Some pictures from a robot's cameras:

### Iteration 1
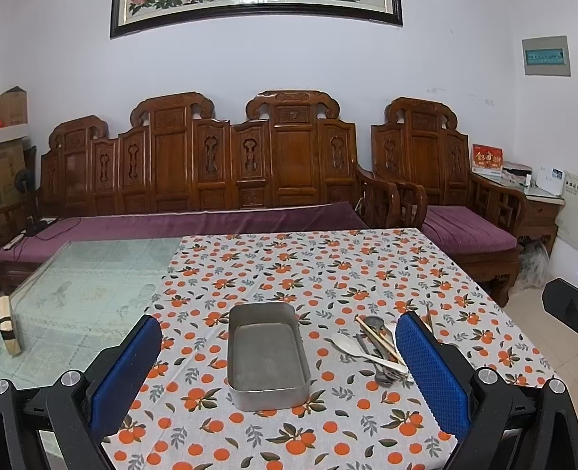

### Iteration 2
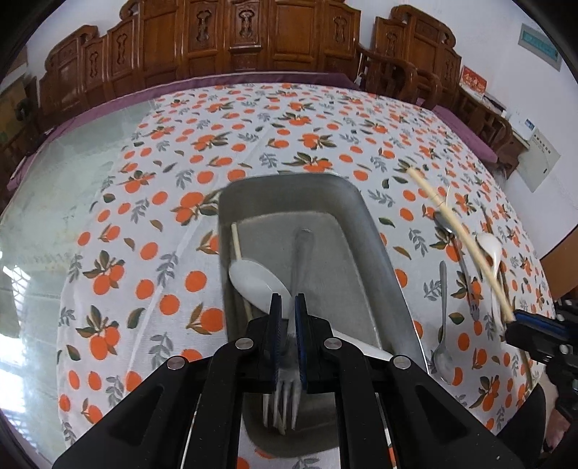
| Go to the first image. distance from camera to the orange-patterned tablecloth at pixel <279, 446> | 32 cm |
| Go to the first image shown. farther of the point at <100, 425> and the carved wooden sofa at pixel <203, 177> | The carved wooden sofa at pixel <203, 177> |
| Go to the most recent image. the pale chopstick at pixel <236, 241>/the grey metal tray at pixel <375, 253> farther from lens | The pale chopstick |
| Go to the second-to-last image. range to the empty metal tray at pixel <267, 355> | 49 cm |
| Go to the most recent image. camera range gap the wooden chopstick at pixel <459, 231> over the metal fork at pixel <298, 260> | 5 cm |
